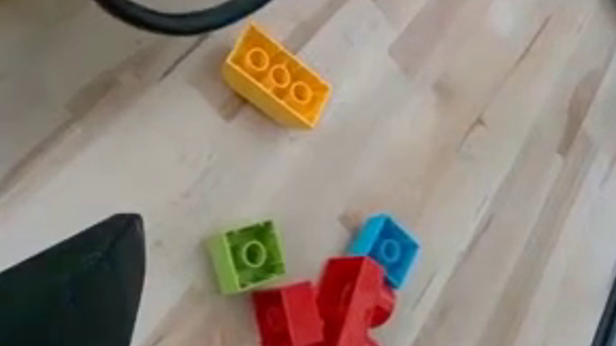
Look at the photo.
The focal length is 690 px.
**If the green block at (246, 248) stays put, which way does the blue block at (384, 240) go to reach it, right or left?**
left

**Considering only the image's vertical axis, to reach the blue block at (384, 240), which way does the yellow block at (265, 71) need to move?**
down

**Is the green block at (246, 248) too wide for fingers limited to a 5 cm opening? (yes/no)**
no

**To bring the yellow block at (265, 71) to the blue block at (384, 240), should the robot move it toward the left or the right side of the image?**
right

